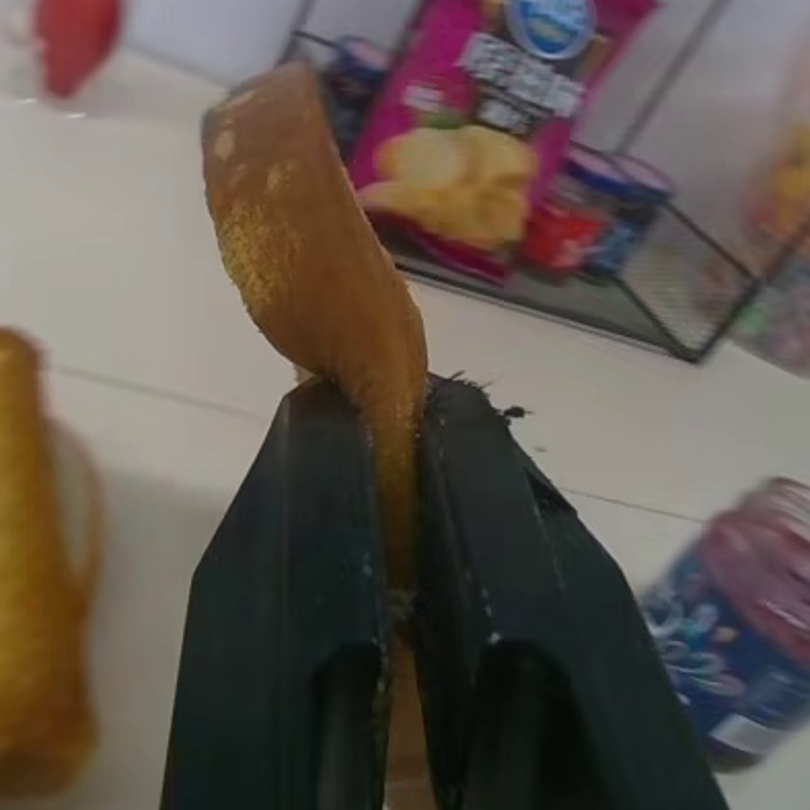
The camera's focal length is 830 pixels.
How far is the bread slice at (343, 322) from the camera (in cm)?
8.8
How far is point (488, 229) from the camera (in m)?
0.49
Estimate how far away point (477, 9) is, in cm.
43.0
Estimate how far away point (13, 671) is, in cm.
14.6
